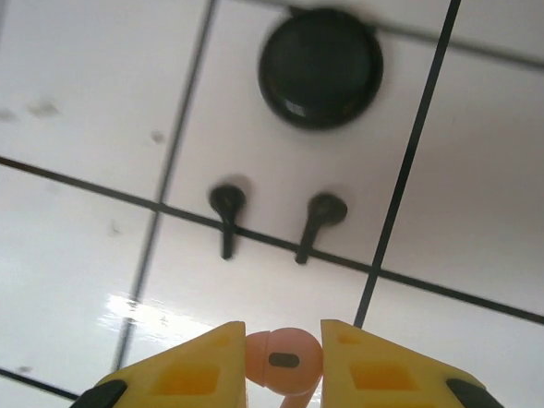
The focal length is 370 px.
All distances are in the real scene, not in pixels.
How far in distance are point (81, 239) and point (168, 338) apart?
61 mm

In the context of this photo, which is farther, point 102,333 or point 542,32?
point 102,333

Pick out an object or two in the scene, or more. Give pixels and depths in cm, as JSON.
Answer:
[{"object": "round black case", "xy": [320, 66], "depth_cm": 14.4}, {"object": "white tiled table", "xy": [64, 288], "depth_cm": 17.2}, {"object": "salmon earbud", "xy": [282, 359], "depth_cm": 8.3}]

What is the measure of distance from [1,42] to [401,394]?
213mm

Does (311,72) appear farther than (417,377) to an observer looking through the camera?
Yes

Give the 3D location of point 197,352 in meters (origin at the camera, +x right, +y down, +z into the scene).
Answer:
(-0.015, 0.030, 0.074)

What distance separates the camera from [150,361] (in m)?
0.071

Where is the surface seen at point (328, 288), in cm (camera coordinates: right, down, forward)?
(2.5, 3.7, 15.8)

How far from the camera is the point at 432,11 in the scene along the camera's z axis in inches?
5.90

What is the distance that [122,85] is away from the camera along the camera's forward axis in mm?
165

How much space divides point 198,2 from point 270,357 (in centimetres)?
14.9

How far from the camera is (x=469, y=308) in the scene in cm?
15.2

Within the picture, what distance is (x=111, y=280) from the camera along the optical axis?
16.9cm

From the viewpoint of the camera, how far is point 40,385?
17.5 centimetres

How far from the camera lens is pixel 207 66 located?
0.528 feet

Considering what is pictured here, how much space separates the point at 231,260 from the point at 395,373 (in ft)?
0.336

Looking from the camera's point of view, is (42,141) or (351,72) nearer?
(351,72)

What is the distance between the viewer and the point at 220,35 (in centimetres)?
16.0
